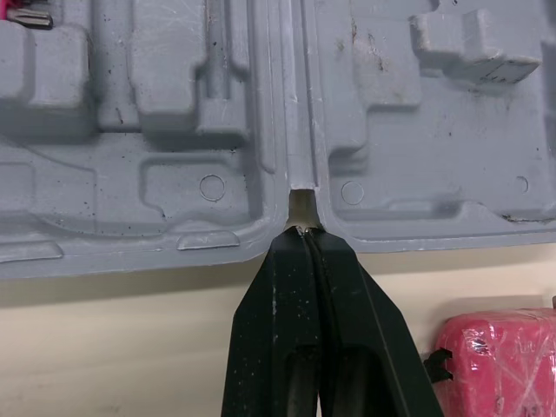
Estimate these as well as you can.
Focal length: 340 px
pixel (301, 106) ↔ pixel (253, 144) distance (millimetres) ... 19
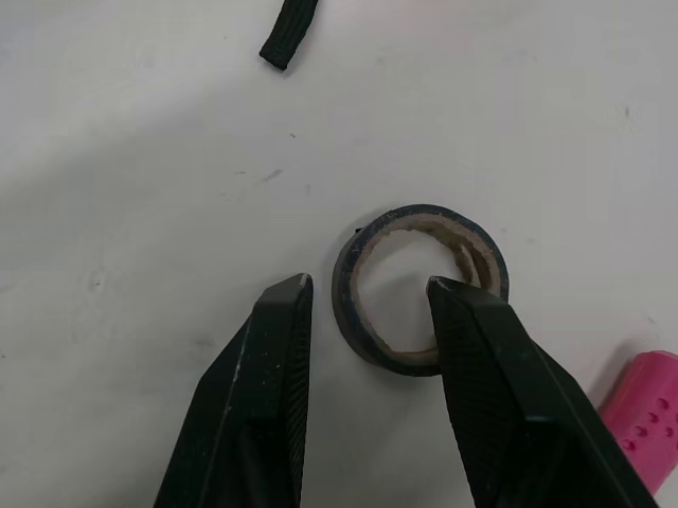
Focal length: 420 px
pixel (50, 440) ↔ pixel (399, 376) distance (millimetres) ... 80
